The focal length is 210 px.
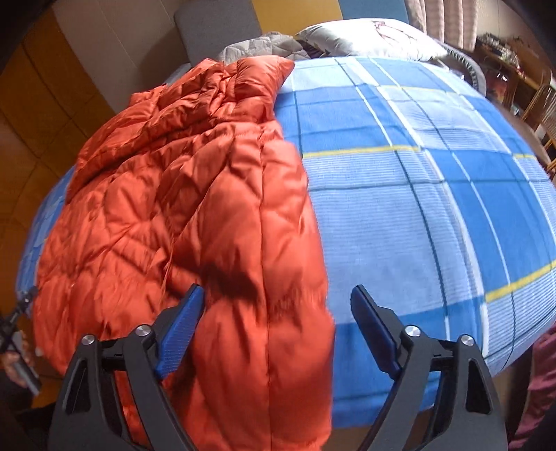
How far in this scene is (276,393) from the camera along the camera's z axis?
78 millimetres

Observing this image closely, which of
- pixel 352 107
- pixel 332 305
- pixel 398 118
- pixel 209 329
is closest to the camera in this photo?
pixel 209 329

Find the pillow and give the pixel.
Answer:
(365, 36)

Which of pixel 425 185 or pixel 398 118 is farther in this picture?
pixel 398 118

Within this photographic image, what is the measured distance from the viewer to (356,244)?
135 millimetres

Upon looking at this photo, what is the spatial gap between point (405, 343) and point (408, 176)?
0.144m

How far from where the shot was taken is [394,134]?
18.3 cm

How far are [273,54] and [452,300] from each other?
916mm

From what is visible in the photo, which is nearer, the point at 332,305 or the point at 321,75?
the point at 332,305

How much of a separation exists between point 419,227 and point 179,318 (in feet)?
0.516

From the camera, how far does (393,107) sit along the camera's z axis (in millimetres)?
208

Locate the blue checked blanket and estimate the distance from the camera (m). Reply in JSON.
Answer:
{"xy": [434, 207], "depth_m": 0.133}

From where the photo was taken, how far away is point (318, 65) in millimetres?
321

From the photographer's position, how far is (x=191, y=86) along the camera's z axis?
10.09 inches

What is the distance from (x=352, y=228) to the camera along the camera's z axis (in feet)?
0.465

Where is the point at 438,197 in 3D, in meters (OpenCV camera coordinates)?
(0.131, -0.028, 0.137)

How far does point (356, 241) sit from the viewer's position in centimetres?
13.6

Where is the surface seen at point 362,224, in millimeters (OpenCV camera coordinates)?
(59, -5, 141)

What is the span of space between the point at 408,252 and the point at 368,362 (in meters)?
0.075
